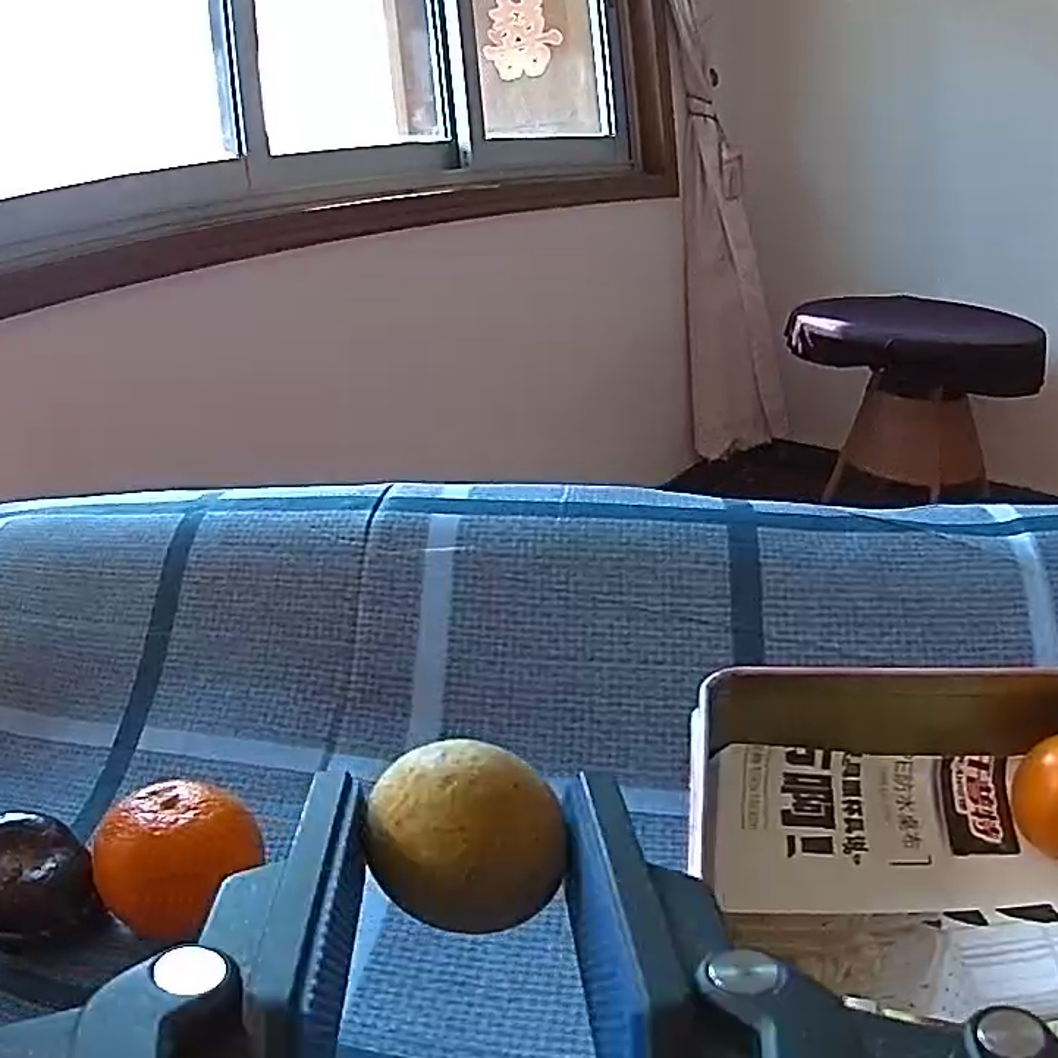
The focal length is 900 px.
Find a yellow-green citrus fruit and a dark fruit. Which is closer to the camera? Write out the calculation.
Yellow-green citrus fruit: pixel (465, 832), depth ≈ 10.7 cm
Dark fruit: pixel (25, 879), depth ≈ 21.5 cm
Comparison: 10.7 < 21.5
Closer to the camera: yellow-green citrus fruit
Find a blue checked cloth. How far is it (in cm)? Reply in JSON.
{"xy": [517, 597], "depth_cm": 30.4}
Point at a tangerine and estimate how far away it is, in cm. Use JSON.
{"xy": [178, 854], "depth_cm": 21.6}
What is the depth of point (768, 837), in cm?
23.4
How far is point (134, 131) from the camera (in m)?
1.204
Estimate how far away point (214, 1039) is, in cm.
7.1
